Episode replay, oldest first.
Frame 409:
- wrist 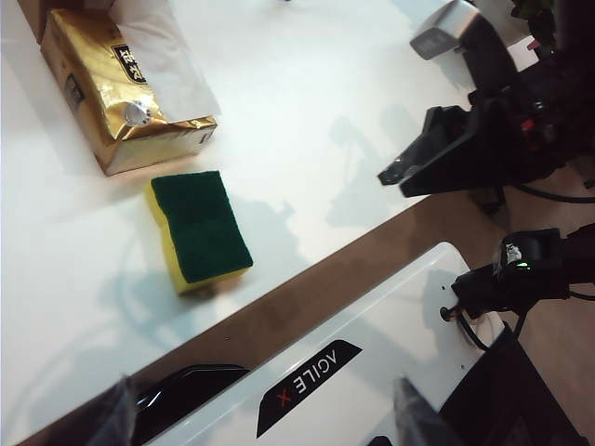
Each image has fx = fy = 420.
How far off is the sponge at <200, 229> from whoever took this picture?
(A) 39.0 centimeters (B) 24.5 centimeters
A
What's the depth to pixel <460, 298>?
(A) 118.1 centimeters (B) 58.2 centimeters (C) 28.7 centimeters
B
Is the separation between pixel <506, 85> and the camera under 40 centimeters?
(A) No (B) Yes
B
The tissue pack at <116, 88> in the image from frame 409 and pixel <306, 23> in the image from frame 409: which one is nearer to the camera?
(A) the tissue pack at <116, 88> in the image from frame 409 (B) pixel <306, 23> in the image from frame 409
A
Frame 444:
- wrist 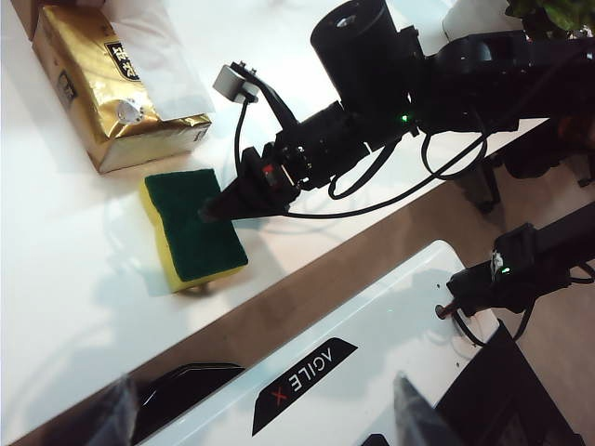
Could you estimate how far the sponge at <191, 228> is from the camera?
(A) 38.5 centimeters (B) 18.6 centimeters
A
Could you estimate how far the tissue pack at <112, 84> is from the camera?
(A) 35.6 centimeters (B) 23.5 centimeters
A
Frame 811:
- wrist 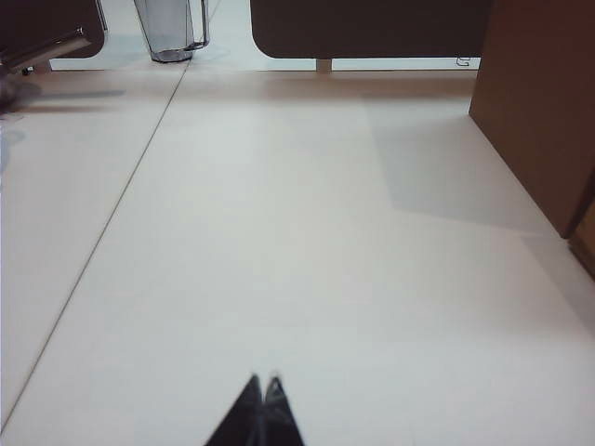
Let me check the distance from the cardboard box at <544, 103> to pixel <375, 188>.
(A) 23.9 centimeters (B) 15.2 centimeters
B
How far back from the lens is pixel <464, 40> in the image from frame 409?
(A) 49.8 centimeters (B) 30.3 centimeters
B
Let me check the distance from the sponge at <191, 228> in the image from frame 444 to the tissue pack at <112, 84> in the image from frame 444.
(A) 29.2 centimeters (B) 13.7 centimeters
B
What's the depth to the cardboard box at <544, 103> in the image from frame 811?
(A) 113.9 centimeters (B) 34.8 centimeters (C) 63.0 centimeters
B
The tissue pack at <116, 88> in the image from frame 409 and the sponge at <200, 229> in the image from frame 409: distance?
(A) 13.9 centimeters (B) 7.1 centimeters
A
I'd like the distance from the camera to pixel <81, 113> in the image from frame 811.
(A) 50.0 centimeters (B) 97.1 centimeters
A
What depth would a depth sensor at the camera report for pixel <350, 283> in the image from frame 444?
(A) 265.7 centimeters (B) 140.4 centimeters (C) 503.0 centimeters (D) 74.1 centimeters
B
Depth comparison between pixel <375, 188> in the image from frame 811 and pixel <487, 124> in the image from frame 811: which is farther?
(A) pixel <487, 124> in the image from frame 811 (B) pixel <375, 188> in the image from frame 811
A
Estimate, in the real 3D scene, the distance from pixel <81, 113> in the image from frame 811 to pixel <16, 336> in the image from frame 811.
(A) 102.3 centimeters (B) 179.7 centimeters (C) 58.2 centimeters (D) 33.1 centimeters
D
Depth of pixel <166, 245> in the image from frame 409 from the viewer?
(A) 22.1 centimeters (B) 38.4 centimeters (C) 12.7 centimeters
B
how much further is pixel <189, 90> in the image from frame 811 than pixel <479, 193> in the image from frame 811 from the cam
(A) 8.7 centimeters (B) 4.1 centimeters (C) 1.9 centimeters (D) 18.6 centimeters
D
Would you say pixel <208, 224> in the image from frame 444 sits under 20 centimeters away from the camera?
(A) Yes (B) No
B
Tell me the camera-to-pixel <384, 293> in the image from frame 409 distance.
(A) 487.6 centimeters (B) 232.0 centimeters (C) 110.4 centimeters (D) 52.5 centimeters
D
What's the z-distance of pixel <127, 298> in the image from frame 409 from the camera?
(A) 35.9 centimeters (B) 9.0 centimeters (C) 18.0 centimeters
A
